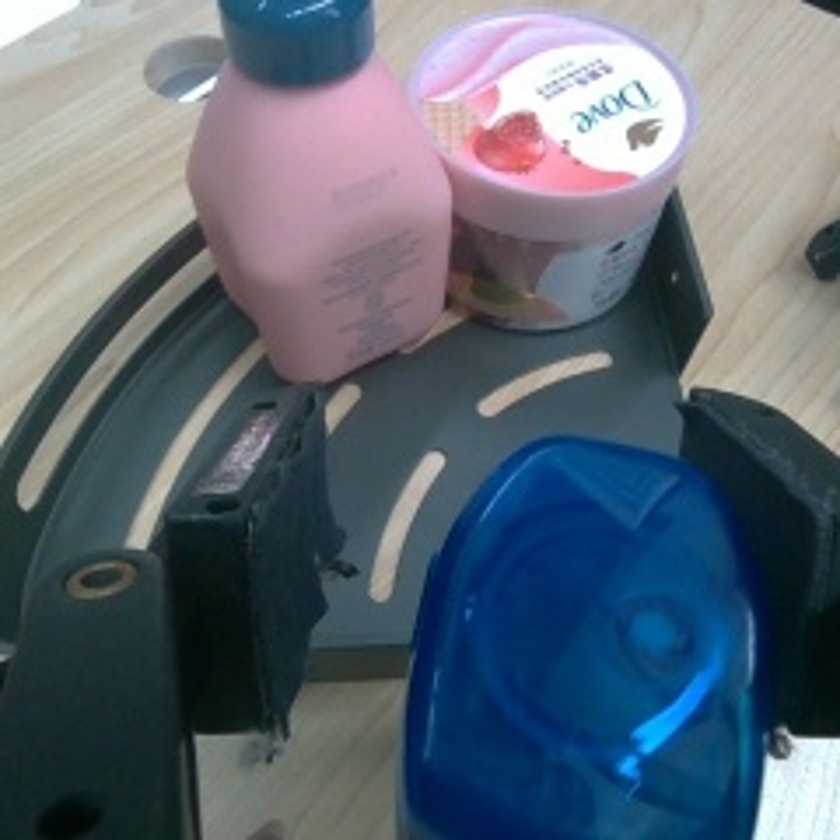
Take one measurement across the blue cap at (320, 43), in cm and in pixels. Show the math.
Real span ≈ 3.5 cm
Endpoints: (229, 43), (372, 43)
Span in pixels = 372 - 229 = 143 px
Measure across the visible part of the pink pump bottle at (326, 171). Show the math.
Real span ≈ 7.0 cm
Endpoints: (202, 221), (426, 131)
Span in pixels = sqrt((426 - 202)^2 + (221 - 131)^2) = 241 px
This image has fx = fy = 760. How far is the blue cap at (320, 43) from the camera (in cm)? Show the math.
Distance from the camera = focal length * real span / span in pixels = 760 * 3.5 / 143 = 18.6 cm
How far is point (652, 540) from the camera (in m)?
0.08
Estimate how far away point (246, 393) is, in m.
0.27
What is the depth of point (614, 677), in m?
0.07
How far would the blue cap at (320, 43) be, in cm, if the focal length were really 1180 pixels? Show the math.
Distance from the camera = focal length * real span / span in pixels = 1180 * 3.5 / 143 = 28.9 cm
